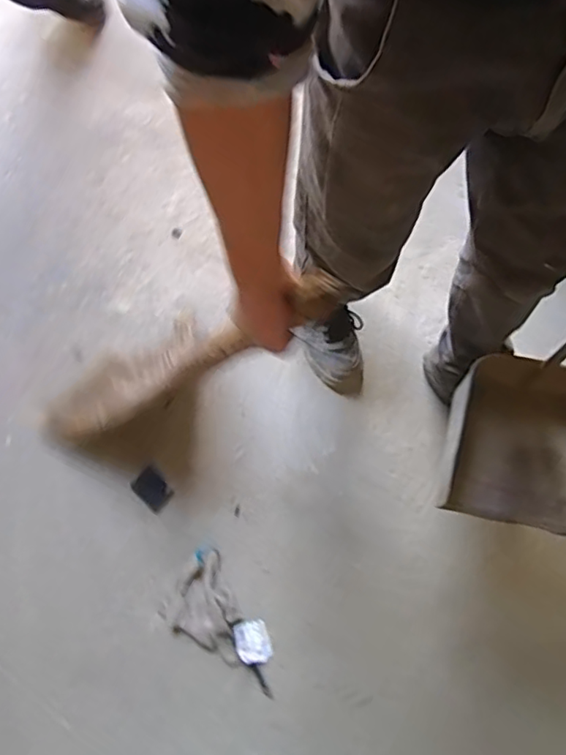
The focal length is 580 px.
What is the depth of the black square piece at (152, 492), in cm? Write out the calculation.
Endpoints: (138, 473), (167, 502)
Actual span ≈ 7.9 cm
Apparent span = √((167 − 138)² + (502 − 473)²) = 41 px
Distance from the camera = focal length × actual span / apparent span = 580 × 7.9 / 41 = 111.8 cm
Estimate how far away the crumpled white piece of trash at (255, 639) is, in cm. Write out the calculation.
Endpoints: (252, 618), (252, 665)
Actual span ≈ 8.2 cm
Apparent span = 665 − 618 = 47 px
Distance from the camera = focal length × actual span / apparent span = 580 × 8.2 / 47 = 101.2 cm
